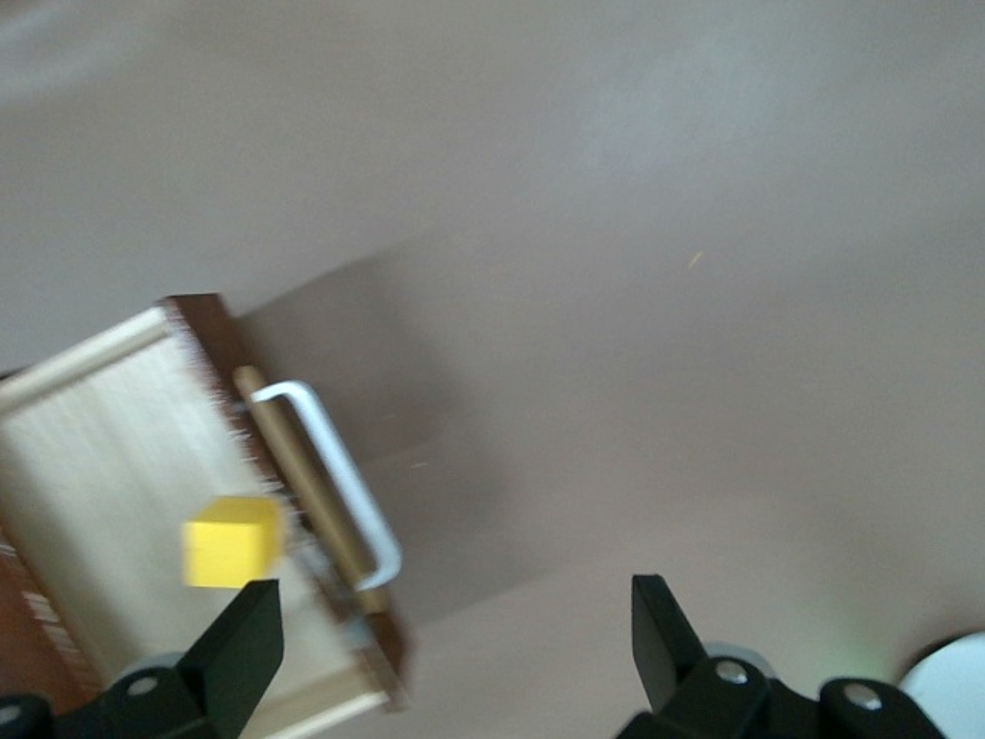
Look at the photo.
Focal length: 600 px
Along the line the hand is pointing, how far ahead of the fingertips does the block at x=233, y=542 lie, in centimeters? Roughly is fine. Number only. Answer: 25
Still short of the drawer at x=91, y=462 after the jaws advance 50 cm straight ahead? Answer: No.
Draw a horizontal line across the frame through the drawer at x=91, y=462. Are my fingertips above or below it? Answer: Below.
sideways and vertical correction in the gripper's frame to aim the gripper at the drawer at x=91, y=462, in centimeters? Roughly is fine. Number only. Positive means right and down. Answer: [-30, 4]
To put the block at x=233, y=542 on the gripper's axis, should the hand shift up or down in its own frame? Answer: down
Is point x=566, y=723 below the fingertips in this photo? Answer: Yes.
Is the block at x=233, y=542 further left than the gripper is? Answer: Yes.
